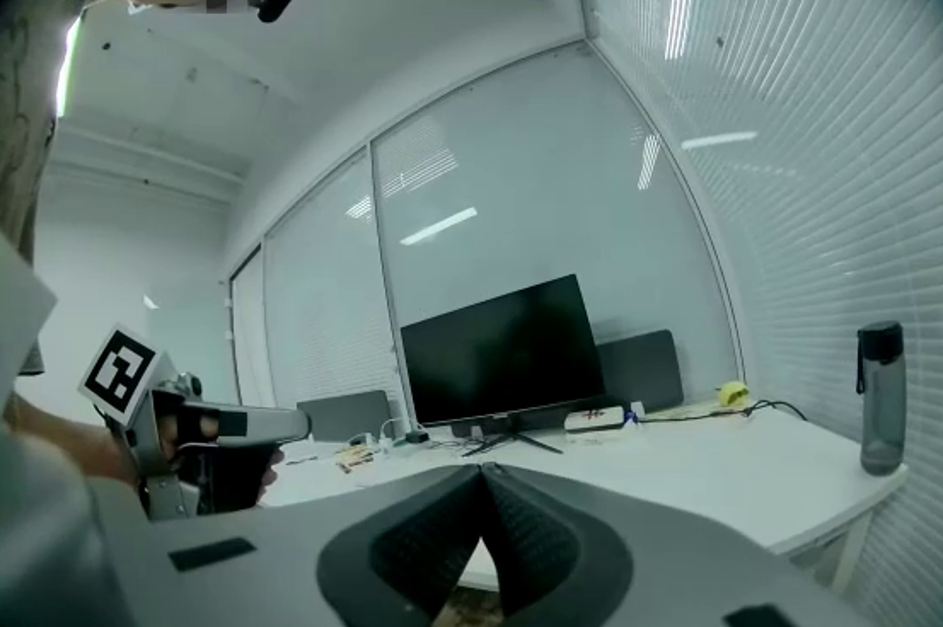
the monitor seen at 520,350 width, estimated - 13.5 inches
